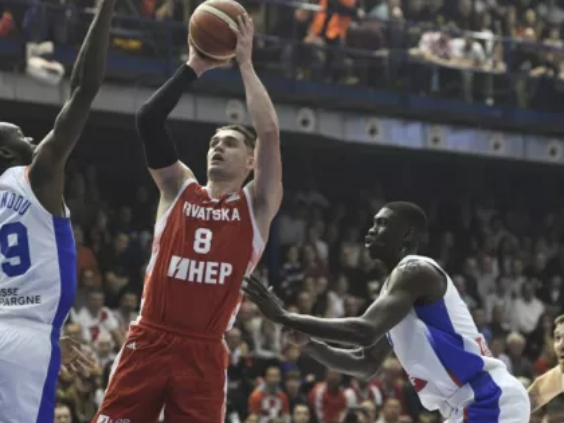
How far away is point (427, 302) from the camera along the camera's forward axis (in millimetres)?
6560

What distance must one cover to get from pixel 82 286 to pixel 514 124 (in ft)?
28.0

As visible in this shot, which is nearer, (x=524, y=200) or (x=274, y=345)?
(x=274, y=345)

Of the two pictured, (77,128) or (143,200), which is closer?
(77,128)

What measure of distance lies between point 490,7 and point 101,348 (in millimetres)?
11359

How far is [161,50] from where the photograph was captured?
18071 millimetres

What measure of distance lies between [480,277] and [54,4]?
25.4 feet

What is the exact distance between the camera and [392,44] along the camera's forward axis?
1993 centimetres

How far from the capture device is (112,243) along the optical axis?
17342mm

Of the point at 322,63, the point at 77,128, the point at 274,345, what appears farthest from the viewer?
the point at 322,63

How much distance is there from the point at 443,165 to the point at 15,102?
352 inches

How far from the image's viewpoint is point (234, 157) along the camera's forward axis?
6722mm

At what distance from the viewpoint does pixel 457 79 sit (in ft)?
69.2

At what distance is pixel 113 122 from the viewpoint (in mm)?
19812

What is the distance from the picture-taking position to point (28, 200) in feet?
19.5

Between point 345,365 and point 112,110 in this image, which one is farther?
point 112,110

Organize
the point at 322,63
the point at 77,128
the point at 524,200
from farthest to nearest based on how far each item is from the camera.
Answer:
the point at 524,200, the point at 322,63, the point at 77,128

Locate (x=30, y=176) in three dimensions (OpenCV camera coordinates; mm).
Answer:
(-1045, -145, 5961)

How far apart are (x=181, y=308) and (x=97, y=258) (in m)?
10.8

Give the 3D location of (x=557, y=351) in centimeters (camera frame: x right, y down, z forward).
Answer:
(157, 79, 818)

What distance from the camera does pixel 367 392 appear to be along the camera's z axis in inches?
625

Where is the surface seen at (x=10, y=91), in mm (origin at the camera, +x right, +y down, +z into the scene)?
(-3245, -1426, 17133)

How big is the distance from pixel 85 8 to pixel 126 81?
1929 millimetres
